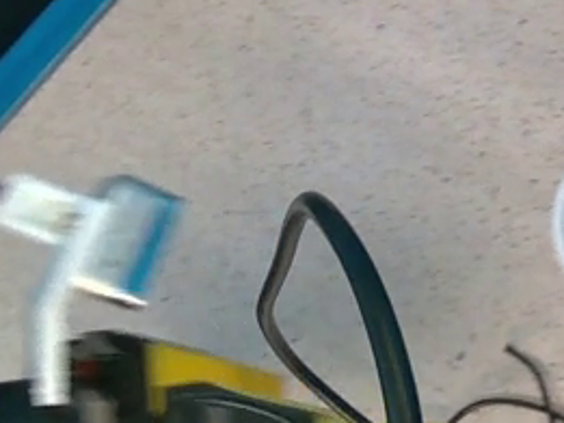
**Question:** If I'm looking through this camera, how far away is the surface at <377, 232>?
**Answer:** ~48.5cm

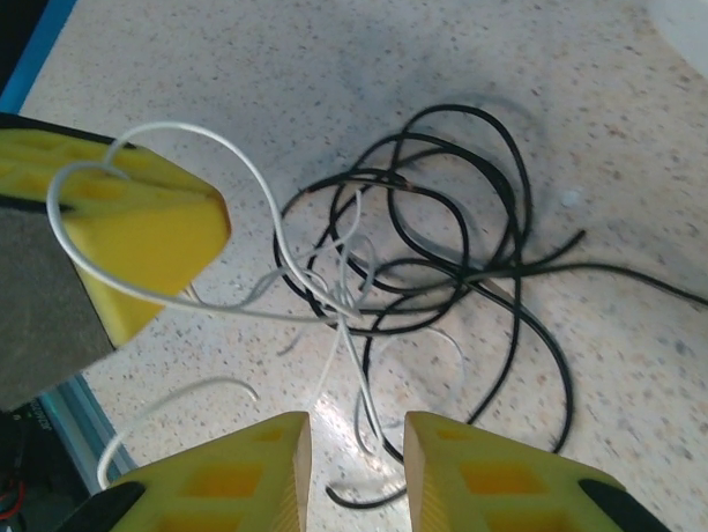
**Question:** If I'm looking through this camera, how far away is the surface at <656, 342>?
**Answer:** ~17.5cm

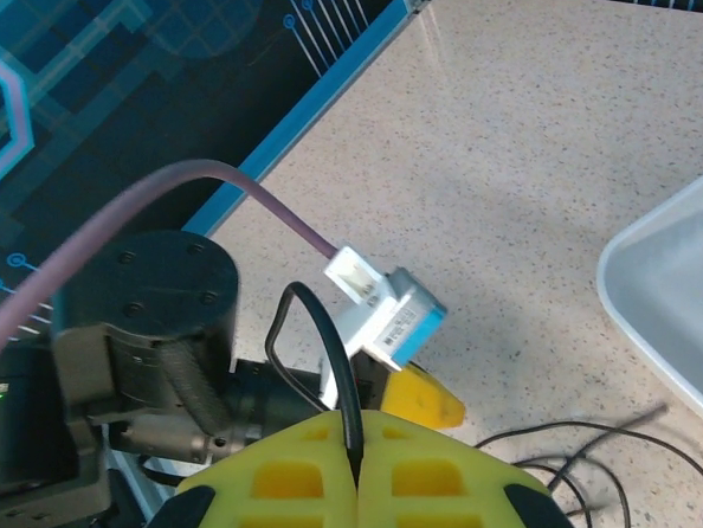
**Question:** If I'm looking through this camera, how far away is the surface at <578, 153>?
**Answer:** ~45.1cm

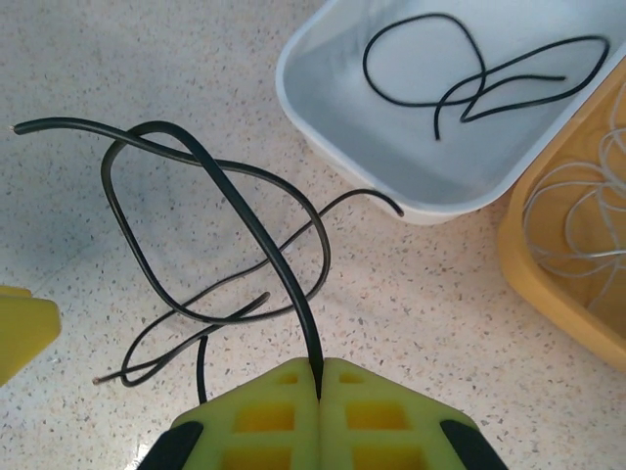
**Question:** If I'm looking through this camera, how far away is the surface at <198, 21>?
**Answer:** ~33.9cm

